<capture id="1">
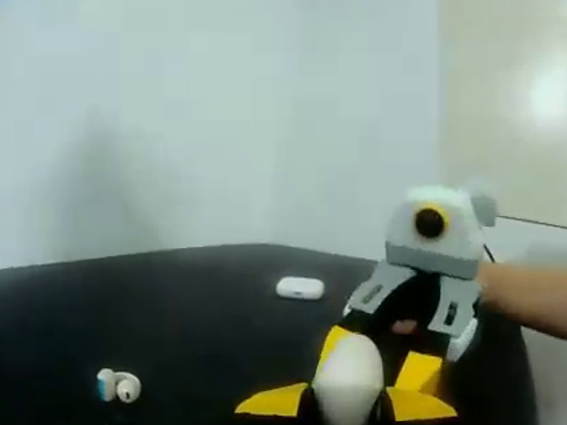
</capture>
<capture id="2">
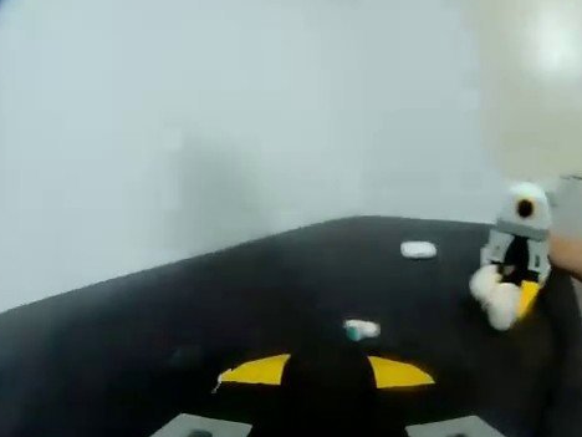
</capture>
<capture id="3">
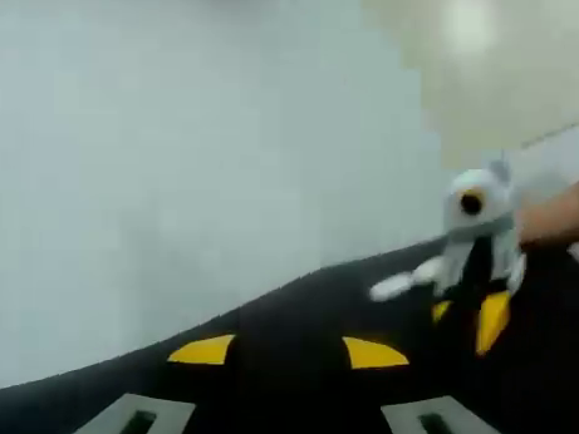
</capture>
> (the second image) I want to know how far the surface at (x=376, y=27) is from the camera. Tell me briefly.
726 mm from the camera.
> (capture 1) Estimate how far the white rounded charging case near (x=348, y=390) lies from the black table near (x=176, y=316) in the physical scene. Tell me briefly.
I get 208 mm.
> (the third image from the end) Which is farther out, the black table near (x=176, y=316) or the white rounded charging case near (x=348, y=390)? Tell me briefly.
That's the black table.
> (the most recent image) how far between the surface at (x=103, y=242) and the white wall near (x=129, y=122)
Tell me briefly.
My estimate is 313 mm.
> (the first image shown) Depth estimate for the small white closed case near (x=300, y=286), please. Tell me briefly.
Roughly 346 mm from the viewpoint.
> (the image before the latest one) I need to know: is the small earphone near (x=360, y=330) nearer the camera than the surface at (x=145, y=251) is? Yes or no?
Yes.
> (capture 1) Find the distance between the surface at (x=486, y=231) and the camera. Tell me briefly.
Roughly 515 mm.
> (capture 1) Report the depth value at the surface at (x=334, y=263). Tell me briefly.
The camera is 591 mm from the surface at (x=334, y=263).
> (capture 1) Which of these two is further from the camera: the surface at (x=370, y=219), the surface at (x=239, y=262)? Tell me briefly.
Farther: the surface at (x=370, y=219)
